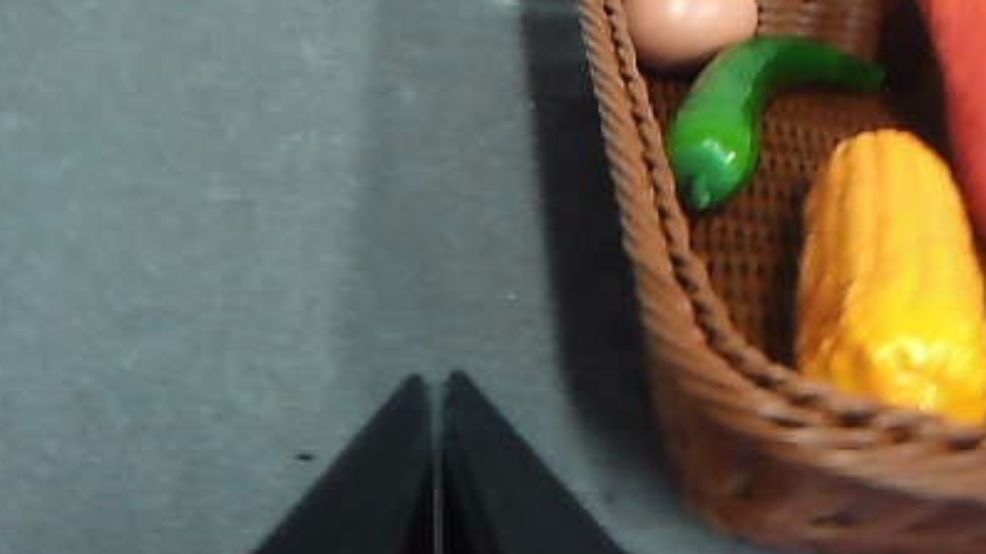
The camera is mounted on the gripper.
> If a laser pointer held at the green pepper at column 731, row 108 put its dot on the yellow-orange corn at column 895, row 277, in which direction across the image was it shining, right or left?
Right
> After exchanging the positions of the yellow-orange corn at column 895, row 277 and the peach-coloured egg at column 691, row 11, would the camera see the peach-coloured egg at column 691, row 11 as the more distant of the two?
No
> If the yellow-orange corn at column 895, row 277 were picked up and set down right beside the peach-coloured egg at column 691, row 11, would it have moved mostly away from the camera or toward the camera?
Away from the camera
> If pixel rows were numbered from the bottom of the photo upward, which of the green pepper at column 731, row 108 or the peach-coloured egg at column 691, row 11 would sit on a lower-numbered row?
The green pepper
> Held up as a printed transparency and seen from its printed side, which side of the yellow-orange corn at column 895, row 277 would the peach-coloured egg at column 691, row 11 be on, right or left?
Left
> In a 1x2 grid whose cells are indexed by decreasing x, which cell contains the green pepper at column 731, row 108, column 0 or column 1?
Column 0
